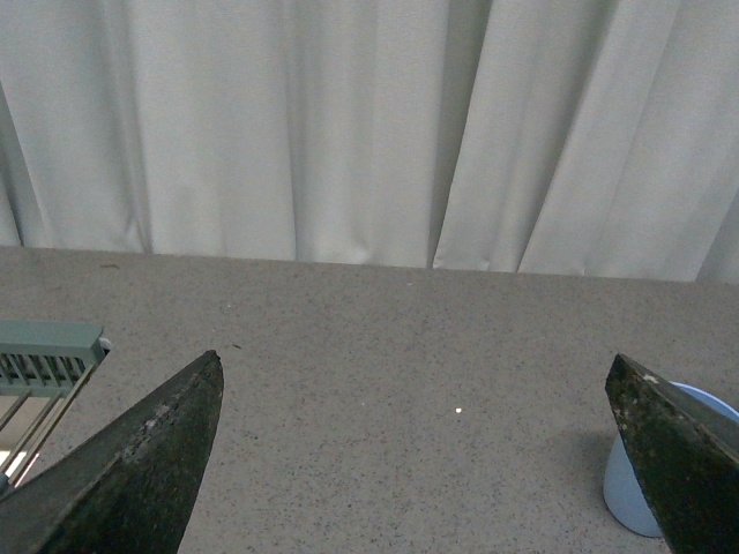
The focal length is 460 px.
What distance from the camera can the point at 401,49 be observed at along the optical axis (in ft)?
1.68

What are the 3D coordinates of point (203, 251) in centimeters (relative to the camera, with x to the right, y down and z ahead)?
(-23.3, -5.0, 65.5)

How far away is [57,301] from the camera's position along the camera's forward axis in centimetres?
55.2

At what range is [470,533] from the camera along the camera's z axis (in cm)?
35.1

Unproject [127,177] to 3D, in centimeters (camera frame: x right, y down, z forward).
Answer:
(-32.3, -14.7, 61.7)

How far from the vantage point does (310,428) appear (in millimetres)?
420

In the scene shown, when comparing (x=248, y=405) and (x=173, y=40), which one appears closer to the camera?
(x=248, y=405)

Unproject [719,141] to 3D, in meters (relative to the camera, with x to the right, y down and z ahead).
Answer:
(0.432, -0.178, 0.562)

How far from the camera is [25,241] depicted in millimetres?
661

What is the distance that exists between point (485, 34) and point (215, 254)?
44.3 centimetres

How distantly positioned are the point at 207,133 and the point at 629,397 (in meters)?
0.57

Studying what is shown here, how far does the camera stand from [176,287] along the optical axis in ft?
1.93

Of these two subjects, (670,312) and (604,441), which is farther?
(670,312)

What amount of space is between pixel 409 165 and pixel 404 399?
295 mm

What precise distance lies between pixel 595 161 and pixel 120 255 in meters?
0.64

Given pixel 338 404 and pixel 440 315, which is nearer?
pixel 338 404

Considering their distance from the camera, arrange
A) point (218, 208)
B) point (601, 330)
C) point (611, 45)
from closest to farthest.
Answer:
point (611, 45) → point (601, 330) → point (218, 208)

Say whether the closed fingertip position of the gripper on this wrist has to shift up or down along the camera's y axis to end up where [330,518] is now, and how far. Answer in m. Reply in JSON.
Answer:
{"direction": "down", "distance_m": 0.159}

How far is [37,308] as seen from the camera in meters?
0.54

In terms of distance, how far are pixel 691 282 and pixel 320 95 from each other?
23.29 inches

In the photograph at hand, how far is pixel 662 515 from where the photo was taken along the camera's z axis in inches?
3.29

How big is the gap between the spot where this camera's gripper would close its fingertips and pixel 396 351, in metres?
0.42

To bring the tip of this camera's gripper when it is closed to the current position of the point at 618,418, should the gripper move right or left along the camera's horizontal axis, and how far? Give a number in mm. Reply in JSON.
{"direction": "right", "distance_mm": 42}

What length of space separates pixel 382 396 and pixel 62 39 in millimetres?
528

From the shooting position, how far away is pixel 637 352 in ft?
1.77

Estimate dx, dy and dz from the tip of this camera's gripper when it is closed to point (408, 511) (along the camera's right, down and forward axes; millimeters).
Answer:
(21, 158, 259)

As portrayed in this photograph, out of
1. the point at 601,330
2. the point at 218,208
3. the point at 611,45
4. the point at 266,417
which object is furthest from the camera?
the point at 218,208
